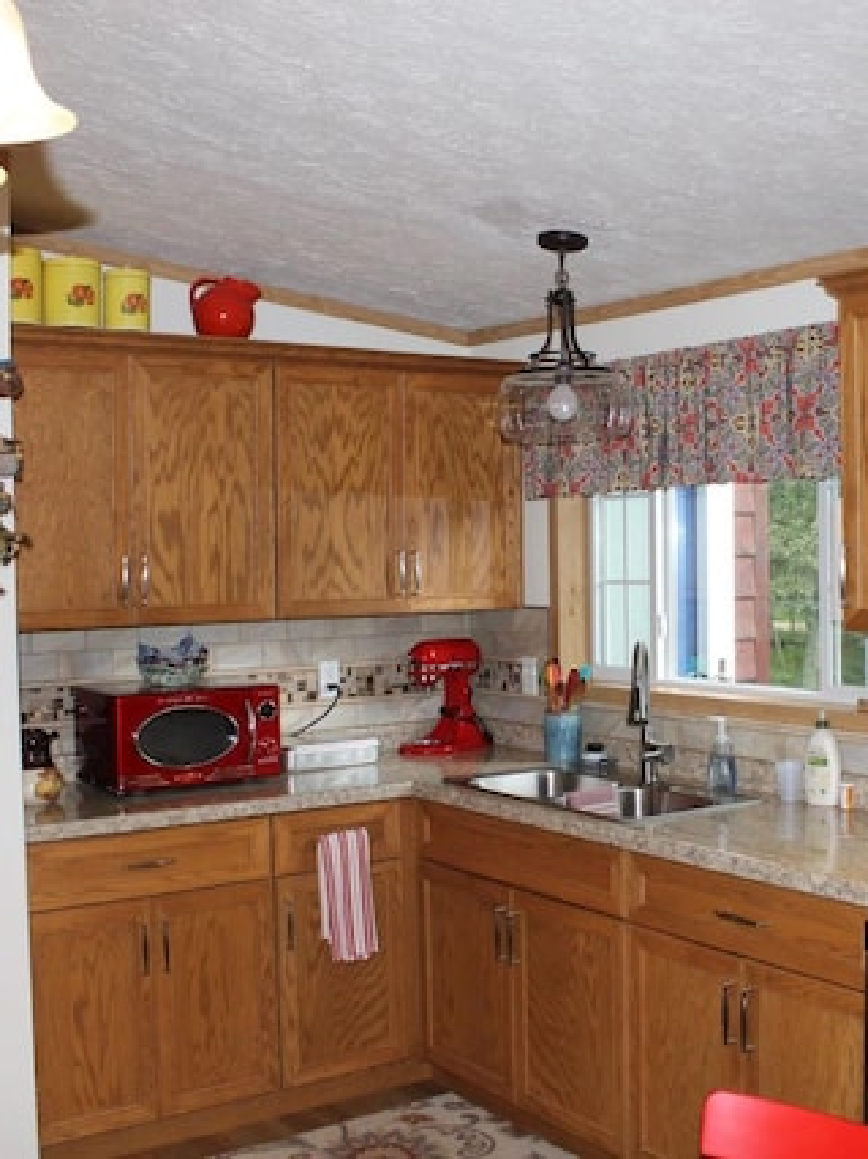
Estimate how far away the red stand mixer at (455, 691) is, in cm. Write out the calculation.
Edge pixels: (445, 637), (445, 756)
Real size: about 38.0 cm
Size in the image = 756 - 637 = 119 px
Focal length: about 1440 px
Distance = focal length * real size / size in the image = 1440 * 38.0 / 119 = 459.8 cm
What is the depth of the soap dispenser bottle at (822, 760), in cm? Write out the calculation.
Edge pixels: (822, 713), (822, 808)
Real size: about 23.4 cm
Size in the image = 808 - 713 = 95 px
Distance = focal length * real size / size in the image = 1440 * 23.4 / 95 = 354.7 cm
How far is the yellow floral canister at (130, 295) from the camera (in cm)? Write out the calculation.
Edge pixels: (127, 267), (127, 331)
Real size: about 17.6 cm
Size in the image = 331 - 267 = 64 px
Distance = focal length * real size / size in the image = 1440 * 17.6 / 64 = 396.0 cm
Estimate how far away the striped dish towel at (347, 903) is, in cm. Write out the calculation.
Edge pixels: (340, 829), (352, 962)
Real size: about 36.5 cm
Size in the image = sqrt((352 - 340)^2 + (962 - 829)^2) = 134 px
Distance = focal length * real size / size in the image = 1440 * 36.5 / 134 = 392.2 cm
